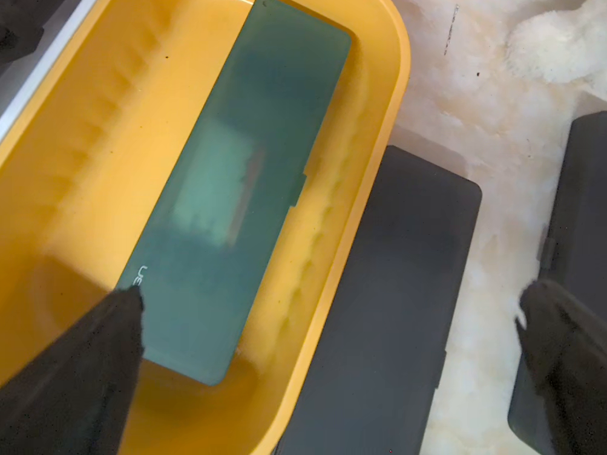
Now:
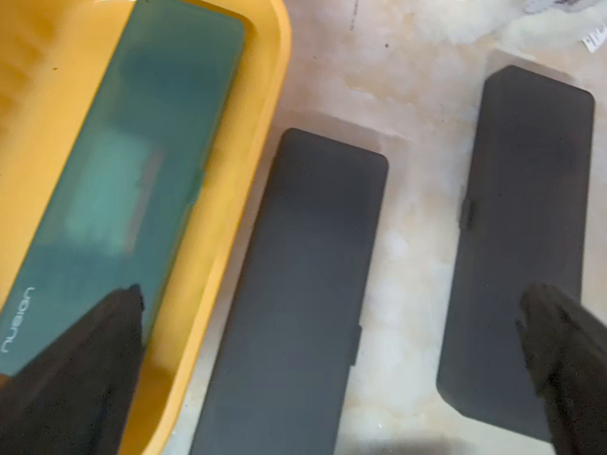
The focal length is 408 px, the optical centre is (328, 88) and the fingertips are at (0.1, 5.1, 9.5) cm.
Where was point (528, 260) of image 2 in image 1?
out of view
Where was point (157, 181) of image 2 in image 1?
[259, 179]
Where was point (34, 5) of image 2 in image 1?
out of view
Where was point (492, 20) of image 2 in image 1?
[594, 65]
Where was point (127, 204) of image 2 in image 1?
[231, 198]
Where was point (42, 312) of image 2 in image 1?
[153, 292]
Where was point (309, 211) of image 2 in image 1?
[400, 228]
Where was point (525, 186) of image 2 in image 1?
out of view
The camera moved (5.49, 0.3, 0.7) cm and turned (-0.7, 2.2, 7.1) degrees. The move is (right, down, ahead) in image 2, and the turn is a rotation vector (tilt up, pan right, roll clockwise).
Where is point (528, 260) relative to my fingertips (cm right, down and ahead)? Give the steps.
Match in image 1: out of view, so can't triangulate
Depth by eye: about 24.3 cm
Right of the camera: about 12.0 cm
Down from the camera: about 9.6 cm
From the fingertips = (right, down, depth) - fingertips = (12.0, 9.6, 24.3) - (0.1, 5.1, 9.5) = (11.9, 4.5, 14.8) cm
Between the fingers? no
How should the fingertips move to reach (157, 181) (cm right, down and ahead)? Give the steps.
Match in image 1: (259, 179)
Lens distortion: small
With the camera's turn undone = (259, 179) rotated by (0.7, -2.2, -7.1) degrees = (255, 183)
Shift in x = 255 - 157 = 98 px
Pixels from centre = 255 - 328 = -73 px
Depth = (focal length * move right - pixels from centre * move ahead) / shift = (408 * 5.49 - (-73) * 0.7) / 98 = (2239.92 - (-51.1)) / 98 = 2291.02 / 98 = 23.4 cm
Right of the camera: about -9.9 cm
Down from the camera: about 5.0 cm
From the fingertips = (right, down, depth) - fingertips = (-9.9, 5.0, 23.4) - (0.1, 5.1, 9.5) = (-10.0, -0.1, 13.9) cm
Between the fingers? no
